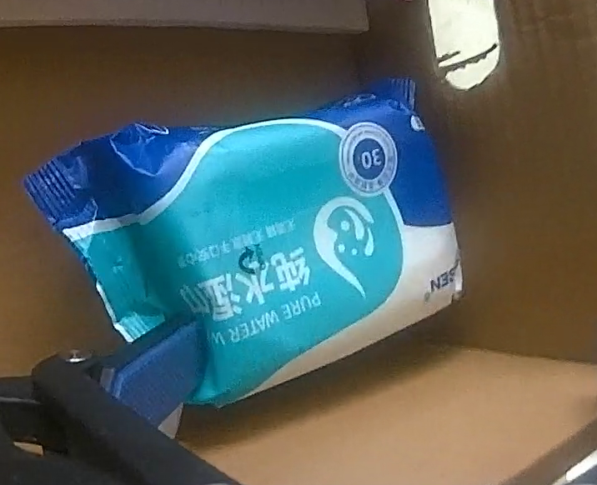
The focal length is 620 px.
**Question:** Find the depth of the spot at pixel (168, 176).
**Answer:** 137 millimetres

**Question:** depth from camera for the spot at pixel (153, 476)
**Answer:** 71 millimetres

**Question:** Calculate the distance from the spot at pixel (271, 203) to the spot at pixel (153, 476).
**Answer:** 87 millimetres

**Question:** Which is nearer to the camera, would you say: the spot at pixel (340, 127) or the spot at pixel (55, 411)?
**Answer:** The spot at pixel (55, 411)

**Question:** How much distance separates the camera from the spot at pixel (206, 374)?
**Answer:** 141 millimetres

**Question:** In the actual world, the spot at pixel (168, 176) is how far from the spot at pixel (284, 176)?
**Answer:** 30 millimetres

